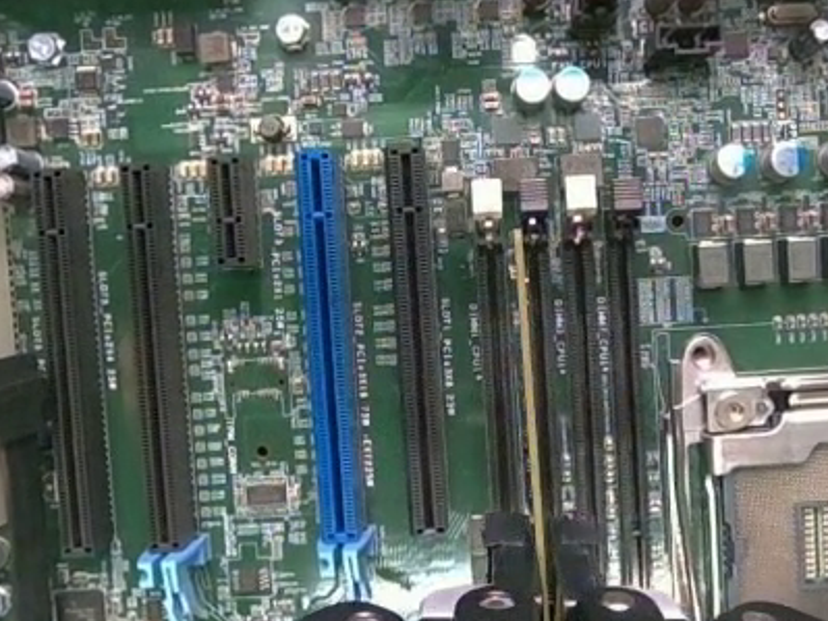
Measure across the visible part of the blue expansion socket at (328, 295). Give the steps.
Actual size ~ 9.1 cm
Edges: (319, 151), (344, 547)
Apparent size = sqrt((344 - 319)**2 + (547 - 151)**2) = 397 px
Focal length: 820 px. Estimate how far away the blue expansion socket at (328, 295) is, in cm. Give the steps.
Depth = focal length * actual size / apparent size = 820 * 9.1 / 397 = 18.8 cm
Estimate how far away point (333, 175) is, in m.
0.187
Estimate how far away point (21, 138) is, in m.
0.193
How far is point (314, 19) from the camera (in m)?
0.195
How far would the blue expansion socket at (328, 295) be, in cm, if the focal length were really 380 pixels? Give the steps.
Depth = focal length * actual size / apparent size = 380 * 9.1 / 397 = 8.7 cm
